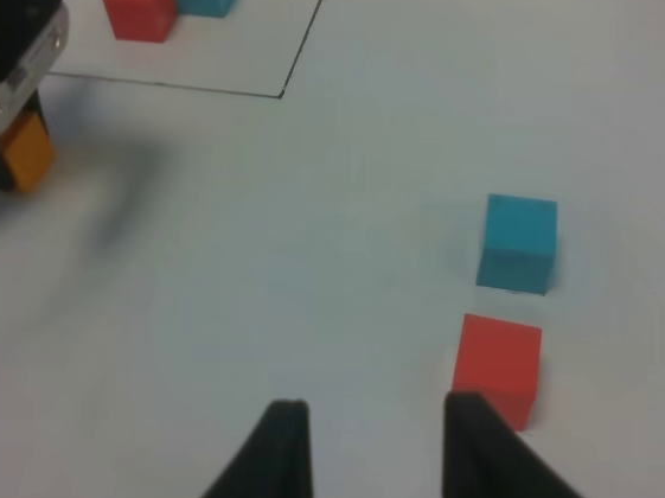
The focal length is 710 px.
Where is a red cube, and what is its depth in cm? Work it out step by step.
Location: (498, 358)
Edges: (456, 365), (538, 381)
Apparent size = sqrt((538 - 456)^2 + (381 - 365)^2) = 84 px
True size ≈ 3.9 cm
Depth = focal length * true size / apparent size = 710 * 3.9 / 84 = 33.0 cm
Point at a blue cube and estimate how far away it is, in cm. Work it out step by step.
Location: (518, 254)
Edges: (513, 289), (526, 198)
Apparent size = sqrt((526 - 513)^2 + (289 - 198)^2) = 92 px
True size ≈ 5.4 cm
Depth = focal length * true size / apparent size = 710 * 5.4 / 92 = 41.7 cm
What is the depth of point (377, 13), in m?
0.60
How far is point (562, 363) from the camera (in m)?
0.40
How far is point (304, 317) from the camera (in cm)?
41.7
